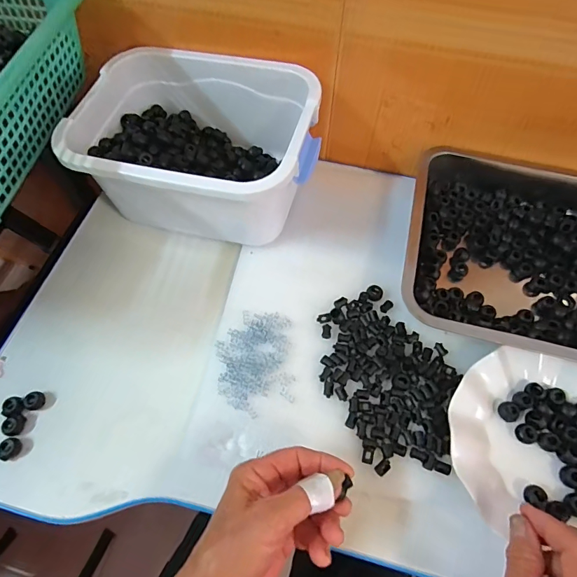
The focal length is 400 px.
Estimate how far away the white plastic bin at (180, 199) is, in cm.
46.4
